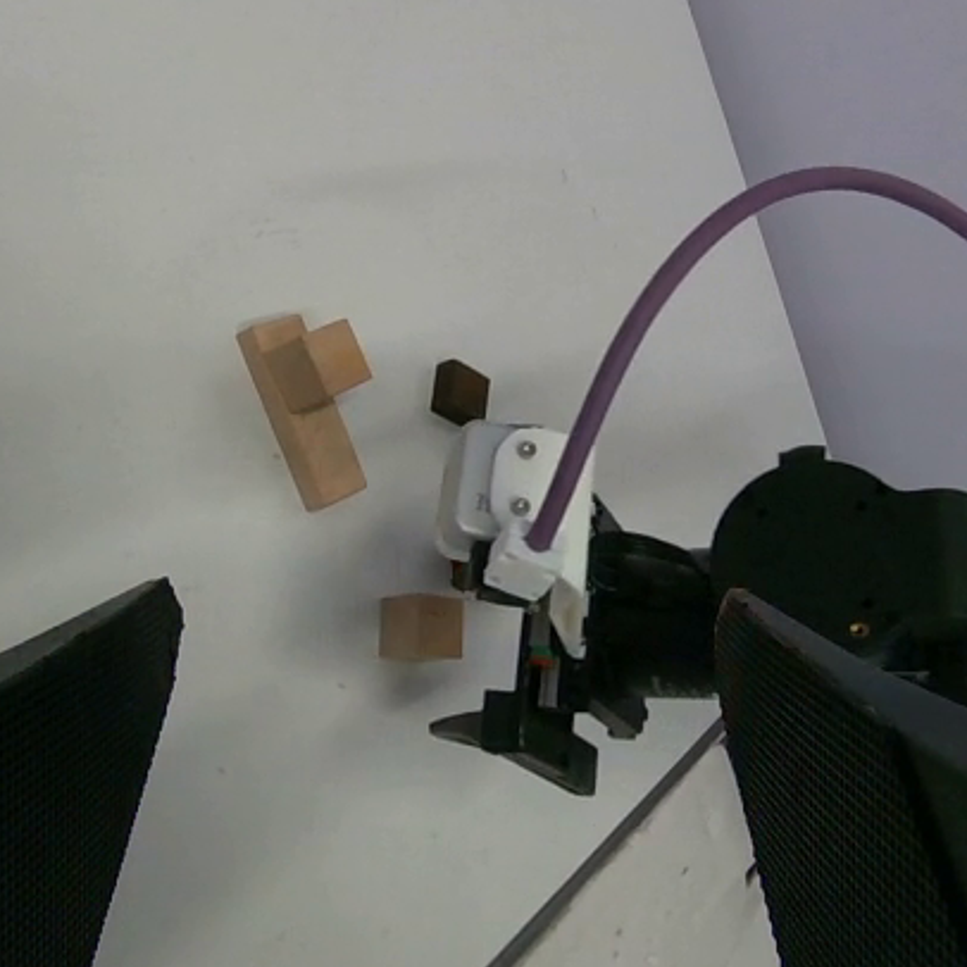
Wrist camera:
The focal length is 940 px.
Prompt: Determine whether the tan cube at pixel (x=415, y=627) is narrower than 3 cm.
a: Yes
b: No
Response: b

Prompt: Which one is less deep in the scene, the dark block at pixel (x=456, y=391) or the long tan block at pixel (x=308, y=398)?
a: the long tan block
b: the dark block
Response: a

